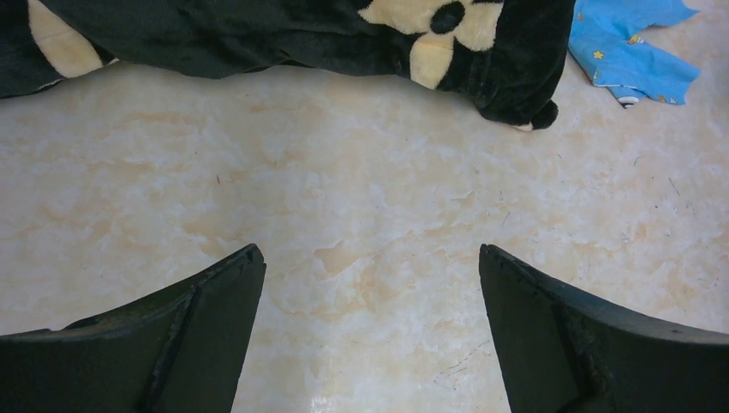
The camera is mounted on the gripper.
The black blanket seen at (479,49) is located 0.25 meters from the end effector's fingertips.
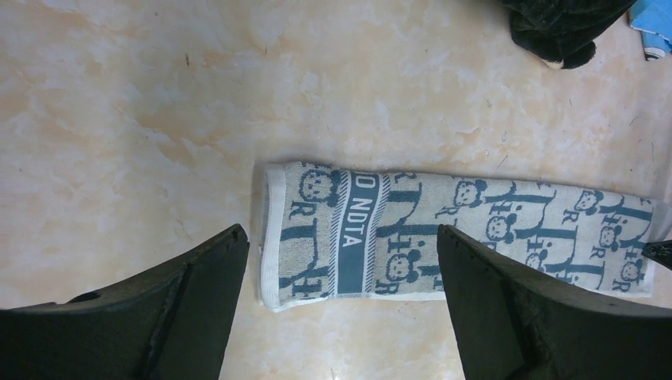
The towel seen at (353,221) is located 0.14 meters from the end effector's fingertips.
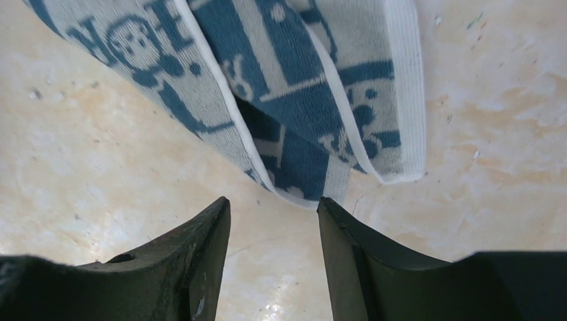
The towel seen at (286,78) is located 0.06 meters from the end effector's fingertips.
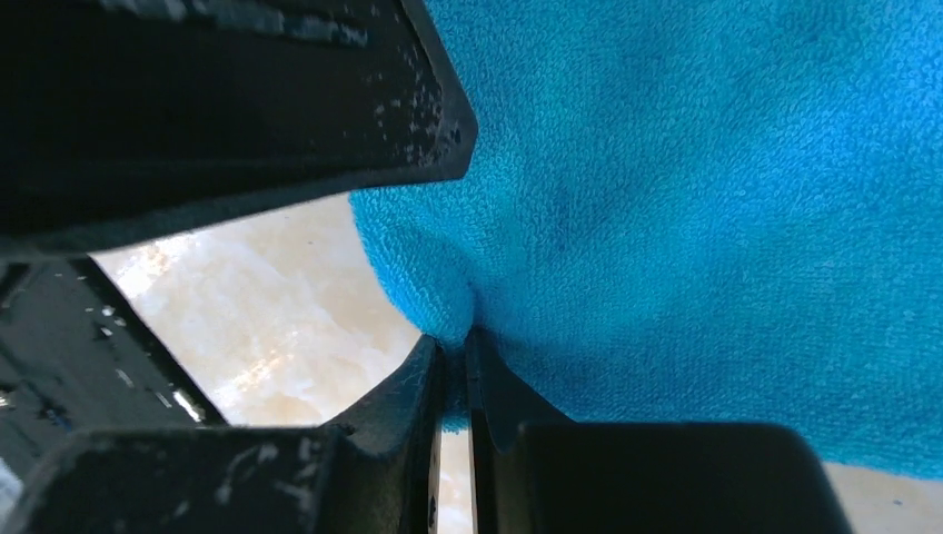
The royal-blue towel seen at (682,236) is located 0.07 meters from the end effector's fingertips.
